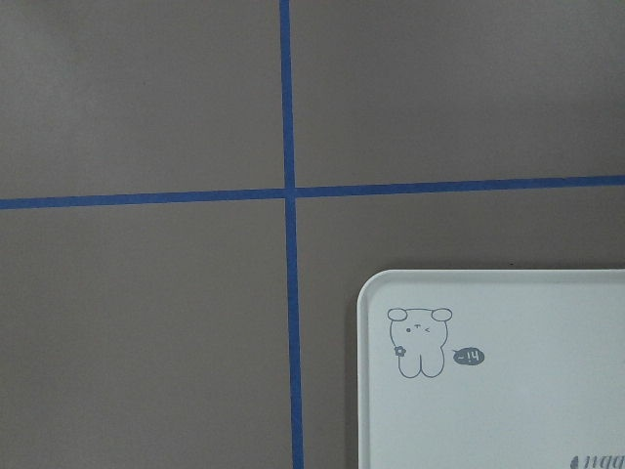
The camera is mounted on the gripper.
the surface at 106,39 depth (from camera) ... 46.4 cm
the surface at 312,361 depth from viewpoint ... 41.8 cm
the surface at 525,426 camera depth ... 40.8 cm
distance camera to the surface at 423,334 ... 41.9 cm
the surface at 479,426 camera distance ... 40.8 cm
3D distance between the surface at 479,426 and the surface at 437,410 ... 4.1 cm
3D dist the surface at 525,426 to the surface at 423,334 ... 12.1 cm
